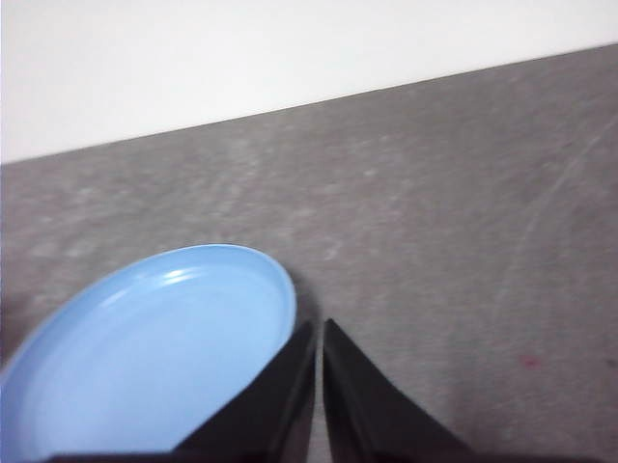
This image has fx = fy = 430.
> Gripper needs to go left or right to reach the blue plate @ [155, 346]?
Left.
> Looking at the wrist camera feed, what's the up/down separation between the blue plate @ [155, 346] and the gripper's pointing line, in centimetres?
12 centimetres down.
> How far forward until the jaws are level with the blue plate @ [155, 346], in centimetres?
16 centimetres.
